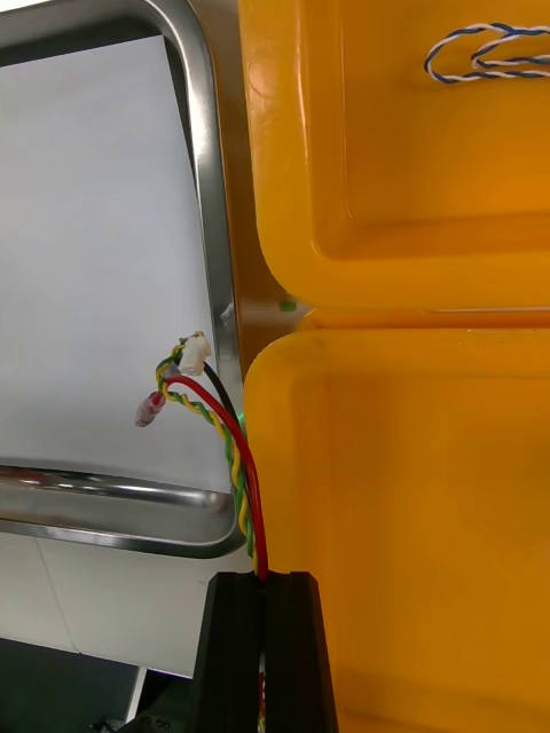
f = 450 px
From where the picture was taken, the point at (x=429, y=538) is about 23 cm away.
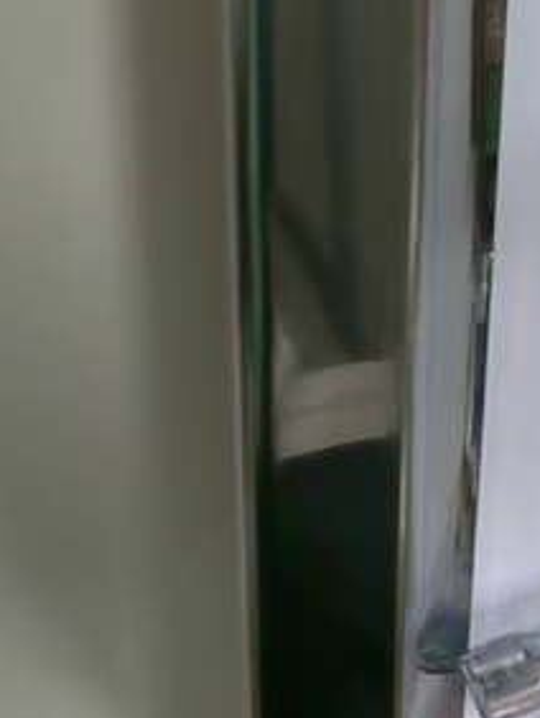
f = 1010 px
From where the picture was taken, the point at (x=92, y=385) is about 12 cm away.
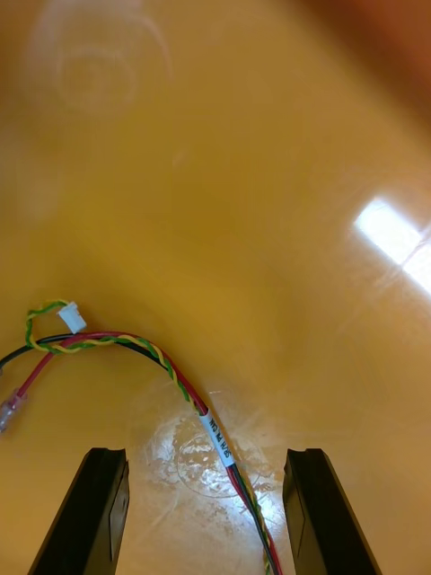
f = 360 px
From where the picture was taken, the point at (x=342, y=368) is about 12 cm away.
